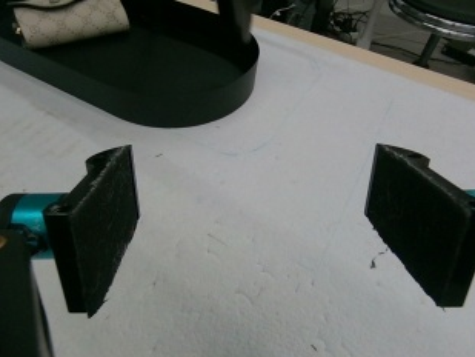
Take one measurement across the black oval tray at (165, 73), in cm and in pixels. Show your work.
Real size ~ 22.7 cm
Edge pixels: (8, 63), (255, 63)
Size in pixels = 255 - 8 = 247 px
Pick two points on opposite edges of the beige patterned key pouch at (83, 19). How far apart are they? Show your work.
Real size ~ 10.4 cm
Edge pixels: (15, 26), (125, 15)
Size in pixels = sqrt((125 - 15)**2 + (26 - 15)**2) = 111 px
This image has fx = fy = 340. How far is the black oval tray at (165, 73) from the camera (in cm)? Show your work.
Depth = focal length * real size / size in pixels = 340 * 22.7 / 247 = 31.2 cm
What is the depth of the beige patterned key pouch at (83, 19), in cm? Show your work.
Depth = focal length * real size / size in pixels = 340 * 10.4 / 111 = 31.9 cm
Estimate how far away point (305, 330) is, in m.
0.169
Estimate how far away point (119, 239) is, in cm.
9.8
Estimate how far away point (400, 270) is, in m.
0.195
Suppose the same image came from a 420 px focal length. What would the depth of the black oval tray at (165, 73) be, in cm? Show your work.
Depth = focal length * real size / size in pixels = 420 * 22.7 / 247 = 38.6 cm
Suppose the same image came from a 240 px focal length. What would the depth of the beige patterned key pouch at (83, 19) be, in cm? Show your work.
Depth = focal length * real size / size in pixels = 240 * 10.4 / 111 = 22.5 cm
